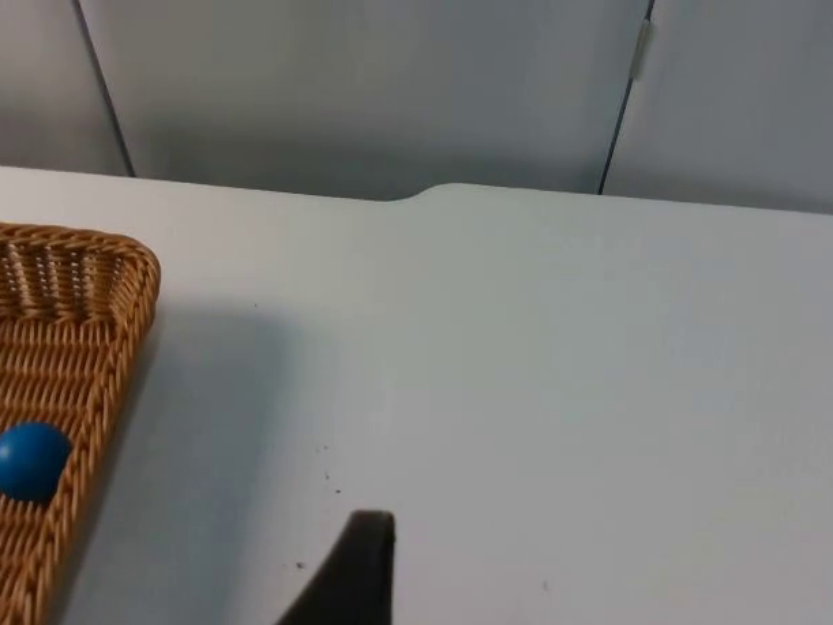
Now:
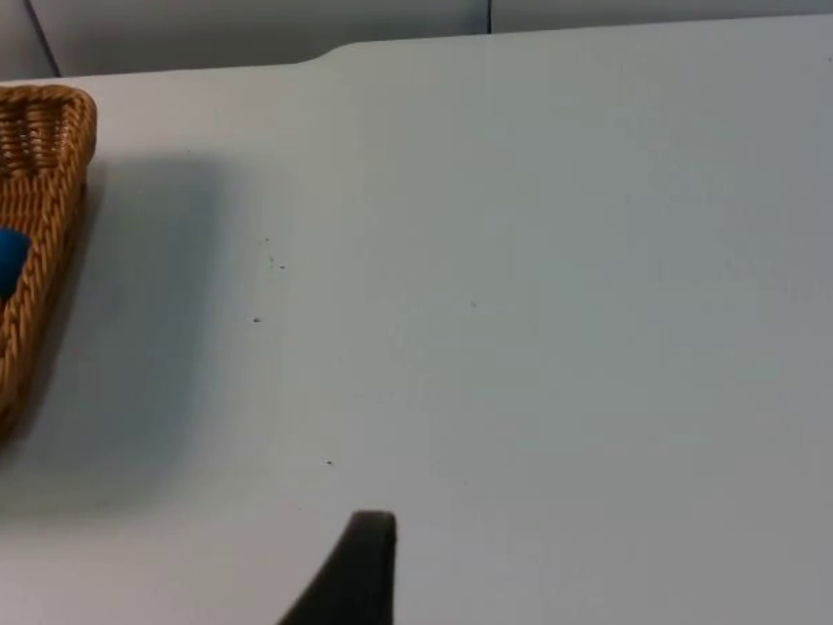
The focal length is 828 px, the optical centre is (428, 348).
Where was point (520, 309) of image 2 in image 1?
[597, 603]
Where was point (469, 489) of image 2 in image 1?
out of view
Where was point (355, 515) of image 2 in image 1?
on the gripper
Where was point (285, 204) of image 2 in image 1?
[351, 398]
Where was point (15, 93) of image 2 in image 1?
[73, 239]
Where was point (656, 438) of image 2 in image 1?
out of view
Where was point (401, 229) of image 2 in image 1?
[474, 459]
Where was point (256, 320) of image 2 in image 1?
[299, 562]
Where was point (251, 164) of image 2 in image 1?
[320, 335]
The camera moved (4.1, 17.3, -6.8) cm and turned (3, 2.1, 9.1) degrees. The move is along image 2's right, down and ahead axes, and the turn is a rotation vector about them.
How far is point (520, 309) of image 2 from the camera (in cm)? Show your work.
Same point in image 1: (597, 603)
Lens distortion: small
Without the rotation = (597, 603) rotated by (-3, -2.1, -9.1) degrees = (610, 621)
Parallax in y = 621 - 309 = 312 px
Pixels from centre = 621 - 348 = 273 px
Depth = (focal length * move down - pixels from centre * move ahead) / parallax = (828 * 17.3 - 273 * (-6.8)) / 312 = (14324.4 - (-1856.4)) / 312 = 16180.8 / 312 = 51.9 cm
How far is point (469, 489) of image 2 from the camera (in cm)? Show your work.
Same point in image 1: out of view, so can't triangulate
Depth ≈ 43.8 cm
